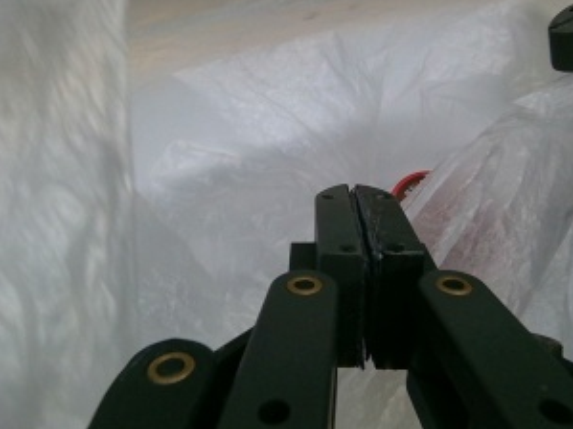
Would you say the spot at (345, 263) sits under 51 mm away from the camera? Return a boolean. False
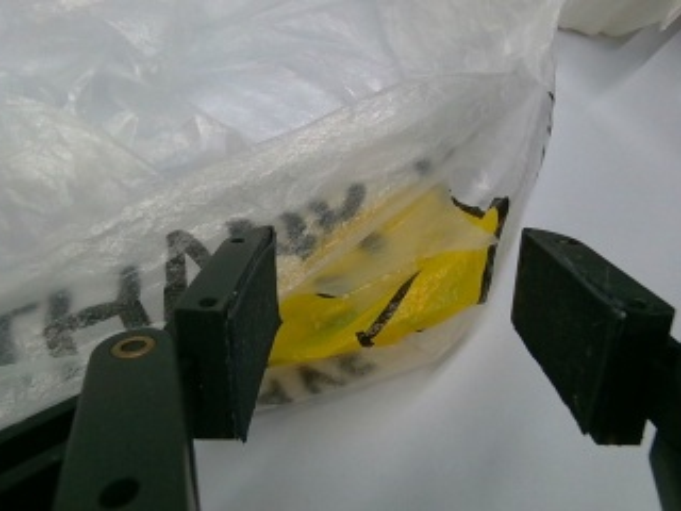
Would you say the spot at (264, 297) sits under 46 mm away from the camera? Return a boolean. False
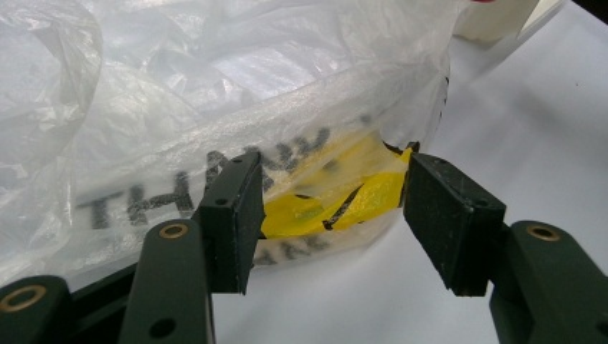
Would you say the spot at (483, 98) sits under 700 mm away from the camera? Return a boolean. True
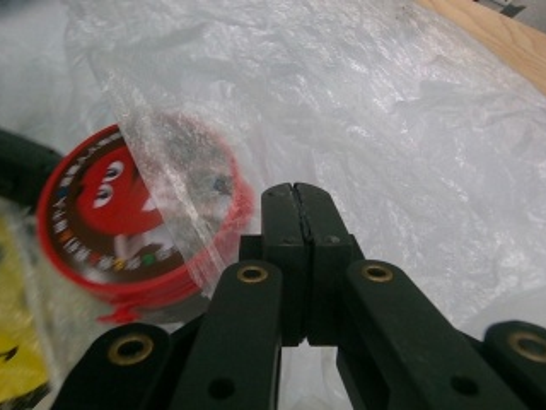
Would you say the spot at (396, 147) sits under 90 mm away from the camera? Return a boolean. False
